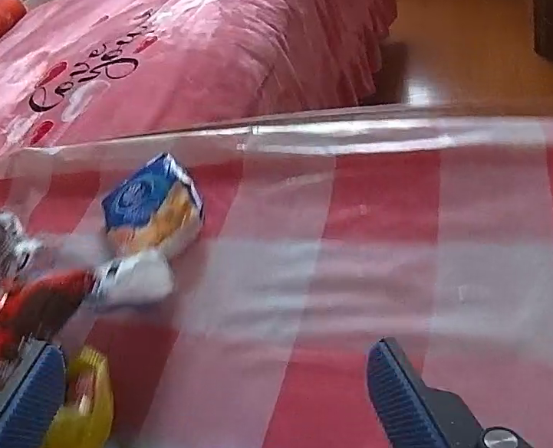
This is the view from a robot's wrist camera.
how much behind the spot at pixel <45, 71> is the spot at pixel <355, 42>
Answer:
16.8 cm.
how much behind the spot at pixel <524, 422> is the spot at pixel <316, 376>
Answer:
4.0 cm.
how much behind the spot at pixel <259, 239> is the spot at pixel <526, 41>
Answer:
100.5 cm.
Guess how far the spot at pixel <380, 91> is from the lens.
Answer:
129.1 cm.
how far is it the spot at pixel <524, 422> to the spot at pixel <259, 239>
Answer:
15.3 cm.
